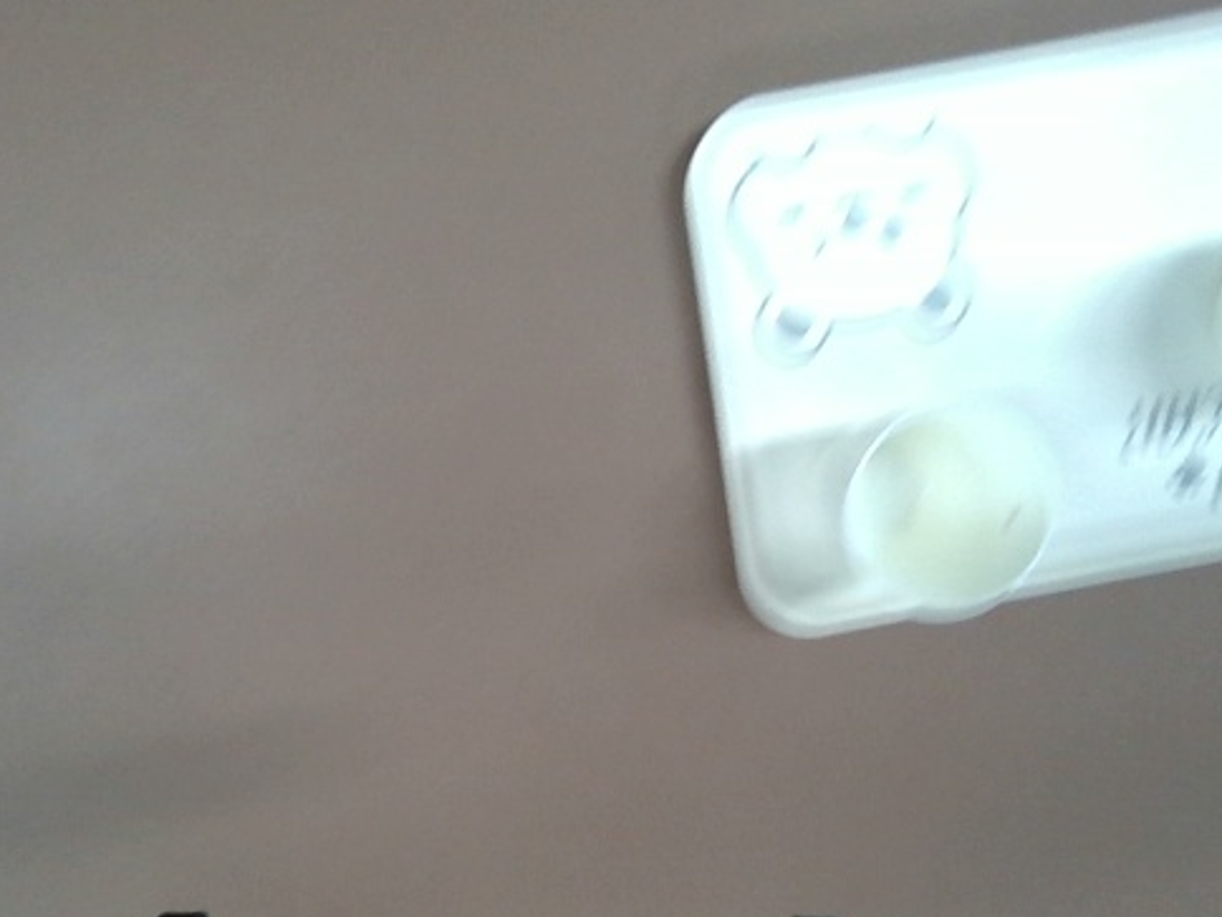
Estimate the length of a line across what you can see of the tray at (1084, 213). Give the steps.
Real span ~ 22.8 cm
Edge pixels: (1005, 53), (1106, 579)
Span in the image = sqrt((1106 - 1005)**2 + (579 - 53)**2) = 536 px
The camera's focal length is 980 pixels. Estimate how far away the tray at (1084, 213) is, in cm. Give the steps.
Distance from the camera = focal length * real span / span in the image = 980 * 22.8 / 536 = 41.7 cm
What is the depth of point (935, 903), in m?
0.475
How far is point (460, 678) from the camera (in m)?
0.442
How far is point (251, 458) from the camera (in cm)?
41.9
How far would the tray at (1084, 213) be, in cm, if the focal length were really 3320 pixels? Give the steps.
Distance from the camera = focal length * real span / span in the image = 3320 * 22.8 / 536 = 141.2 cm
